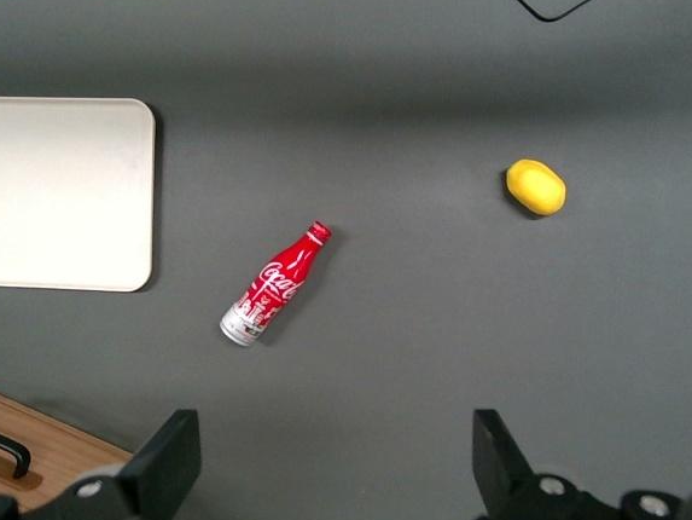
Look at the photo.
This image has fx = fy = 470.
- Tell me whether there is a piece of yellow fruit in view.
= Yes, there is.
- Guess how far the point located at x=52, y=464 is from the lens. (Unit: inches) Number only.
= 23.6
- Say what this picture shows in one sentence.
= A red and white Coca-Cola bottle, a yellow lemon and a cream tray lie on a grey surface, with dark gripper fingers at the bottom edge.
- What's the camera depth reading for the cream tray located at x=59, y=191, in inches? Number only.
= 26.6
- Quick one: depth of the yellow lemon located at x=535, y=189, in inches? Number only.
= 22.9
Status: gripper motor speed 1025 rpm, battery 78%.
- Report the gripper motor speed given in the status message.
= The gripper motor speed is 1025 rpm.
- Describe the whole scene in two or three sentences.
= A plain grey surface holds a red and white bottle lying near the middle, a yellow lemon to the right and a pale rounded tray at the left edge. Part of a wooden object with a black handle shows in the bottom left corner, and a thin black cable curves in at the top. Two dark gripper fingers reach in from the bottom.
